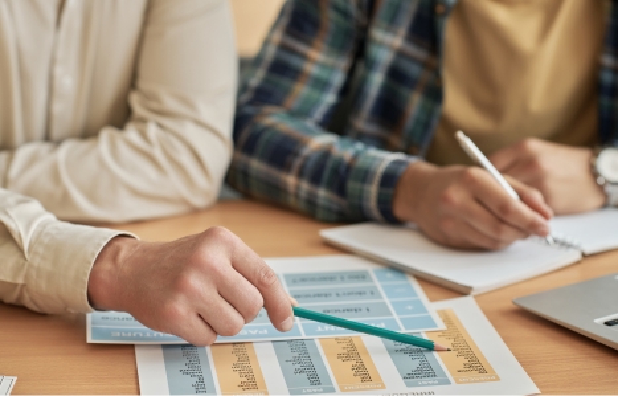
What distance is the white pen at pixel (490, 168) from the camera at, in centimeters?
103.8 centimeters.
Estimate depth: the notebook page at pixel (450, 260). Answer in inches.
39.8 inches.
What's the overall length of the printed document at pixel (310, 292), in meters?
0.274 meters.
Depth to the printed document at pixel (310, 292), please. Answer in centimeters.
94.9 centimeters.
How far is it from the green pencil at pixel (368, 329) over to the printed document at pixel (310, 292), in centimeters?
10.3 centimeters.
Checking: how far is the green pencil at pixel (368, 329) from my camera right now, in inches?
33.8 inches.
